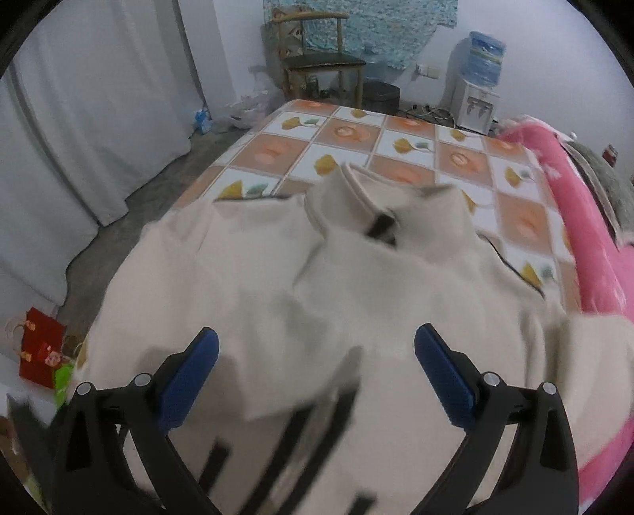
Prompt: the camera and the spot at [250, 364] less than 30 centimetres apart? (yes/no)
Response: yes

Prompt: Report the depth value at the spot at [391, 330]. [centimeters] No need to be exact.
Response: I'd say 19 centimetres.

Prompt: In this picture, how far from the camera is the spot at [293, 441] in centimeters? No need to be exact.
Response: Looks like 15 centimetres.

